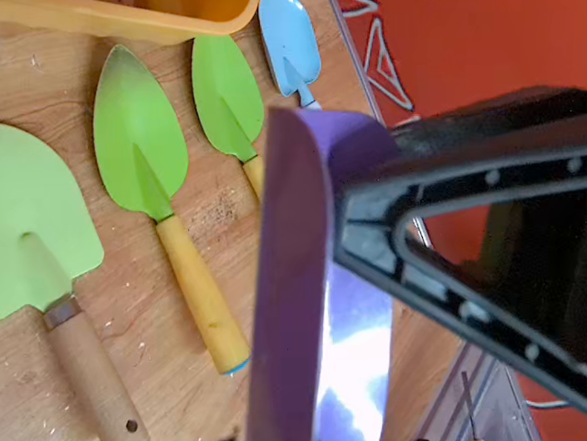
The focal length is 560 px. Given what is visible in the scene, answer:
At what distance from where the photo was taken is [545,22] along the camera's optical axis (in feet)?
1.80

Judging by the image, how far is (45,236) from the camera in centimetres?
31.9

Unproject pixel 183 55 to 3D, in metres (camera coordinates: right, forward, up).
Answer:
(-0.084, 0.416, 0.120)

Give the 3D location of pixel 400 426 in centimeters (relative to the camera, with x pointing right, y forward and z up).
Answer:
(10.0, 56.1, -17.7)

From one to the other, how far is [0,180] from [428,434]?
1.528 feet

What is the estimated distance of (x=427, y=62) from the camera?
0.63 meters

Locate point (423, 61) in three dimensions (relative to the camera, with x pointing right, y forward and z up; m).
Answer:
(0.148, 0.636, 0.173)

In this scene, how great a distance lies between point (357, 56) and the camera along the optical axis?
0.68 meters

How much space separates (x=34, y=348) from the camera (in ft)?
1.03

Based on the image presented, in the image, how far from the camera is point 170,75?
404 millimetres

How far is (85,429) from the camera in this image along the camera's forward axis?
1.089 ft

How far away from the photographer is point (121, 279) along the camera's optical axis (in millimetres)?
358

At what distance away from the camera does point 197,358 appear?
1.301ft
